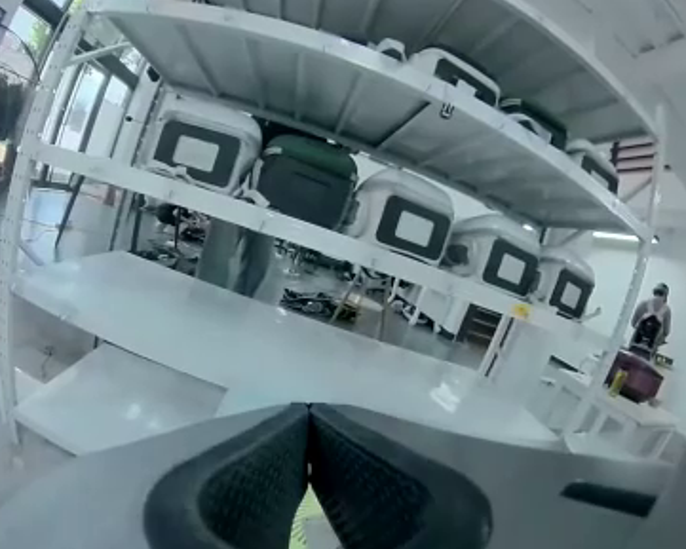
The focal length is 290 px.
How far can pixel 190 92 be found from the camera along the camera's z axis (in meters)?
0.992

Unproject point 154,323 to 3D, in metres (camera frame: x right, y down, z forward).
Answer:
(-0.510, 0.141, 0.678)

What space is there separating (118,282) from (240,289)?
2.434ft

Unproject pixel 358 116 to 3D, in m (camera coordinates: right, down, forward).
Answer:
(0.064, -0.552, 0.929)

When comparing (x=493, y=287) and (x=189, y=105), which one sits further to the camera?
(x=493, y=287)

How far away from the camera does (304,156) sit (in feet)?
2.511

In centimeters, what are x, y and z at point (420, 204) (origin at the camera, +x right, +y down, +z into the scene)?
(23.6, -20.9, 84.1)

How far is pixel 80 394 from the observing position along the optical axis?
775 mm

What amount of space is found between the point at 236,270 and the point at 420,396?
3.457 feet

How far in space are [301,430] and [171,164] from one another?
0.812 m

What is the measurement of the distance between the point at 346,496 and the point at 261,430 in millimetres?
39

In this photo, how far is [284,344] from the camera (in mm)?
913

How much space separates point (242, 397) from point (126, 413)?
2.269 feet

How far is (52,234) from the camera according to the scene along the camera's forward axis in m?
1.954

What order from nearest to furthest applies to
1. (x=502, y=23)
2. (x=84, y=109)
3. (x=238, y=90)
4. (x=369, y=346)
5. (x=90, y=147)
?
(x=502, y=23) → (x=238, y=90) → (x=369, y=346) → (x=84, y=109) → (x=90, y=147)

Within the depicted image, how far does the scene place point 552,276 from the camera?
0.930 metres

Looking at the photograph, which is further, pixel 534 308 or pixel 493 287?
pixel 493 287

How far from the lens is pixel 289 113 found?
107.4 cm

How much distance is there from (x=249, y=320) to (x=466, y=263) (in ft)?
2.530

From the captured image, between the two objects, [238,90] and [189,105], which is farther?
[238,90]

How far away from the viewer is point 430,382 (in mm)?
1069

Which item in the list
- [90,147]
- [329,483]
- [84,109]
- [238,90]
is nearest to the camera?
[329,483]

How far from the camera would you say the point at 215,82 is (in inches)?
35.58
